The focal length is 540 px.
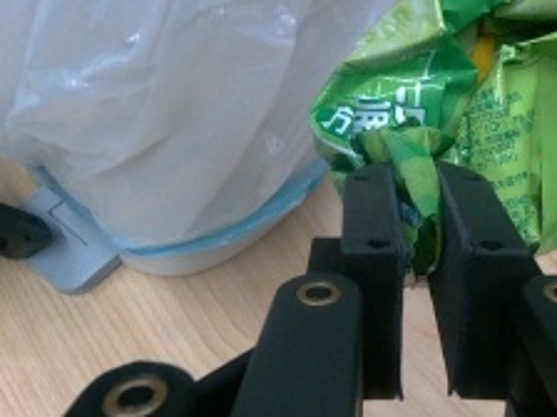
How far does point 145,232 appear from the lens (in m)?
0.265

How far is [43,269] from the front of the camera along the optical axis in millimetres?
323

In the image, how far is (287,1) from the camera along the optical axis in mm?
169

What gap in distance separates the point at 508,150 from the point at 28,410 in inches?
10.66

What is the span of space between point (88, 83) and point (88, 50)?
0.012m

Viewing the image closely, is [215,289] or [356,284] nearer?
[356,284]

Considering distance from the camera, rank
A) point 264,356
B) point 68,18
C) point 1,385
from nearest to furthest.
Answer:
point 264,356 → point 68,18 → point 1,385

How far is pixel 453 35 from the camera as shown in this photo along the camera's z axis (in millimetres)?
119

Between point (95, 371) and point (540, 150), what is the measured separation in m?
0.262

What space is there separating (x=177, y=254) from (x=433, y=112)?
19.8 centimetres

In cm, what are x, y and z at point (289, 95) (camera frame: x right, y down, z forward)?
(0.5, -4.6, 22.0)

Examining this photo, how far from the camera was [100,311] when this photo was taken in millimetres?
321

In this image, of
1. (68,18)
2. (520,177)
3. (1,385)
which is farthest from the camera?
(1,385)

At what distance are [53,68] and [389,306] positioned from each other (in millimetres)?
149

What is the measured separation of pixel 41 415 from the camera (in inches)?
11.39

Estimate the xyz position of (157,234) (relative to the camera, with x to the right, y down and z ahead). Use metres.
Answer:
(-0.055, 0.012, 0.266)

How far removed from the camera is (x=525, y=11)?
0.376 ft

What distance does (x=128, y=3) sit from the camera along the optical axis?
0.155 metres

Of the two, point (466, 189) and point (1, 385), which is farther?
point (1, 385)

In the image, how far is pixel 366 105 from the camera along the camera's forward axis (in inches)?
4.75

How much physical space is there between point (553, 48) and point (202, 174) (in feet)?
0.496

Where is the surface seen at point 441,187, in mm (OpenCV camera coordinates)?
(29, -4, 94)

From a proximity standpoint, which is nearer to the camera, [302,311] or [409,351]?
[302,311]
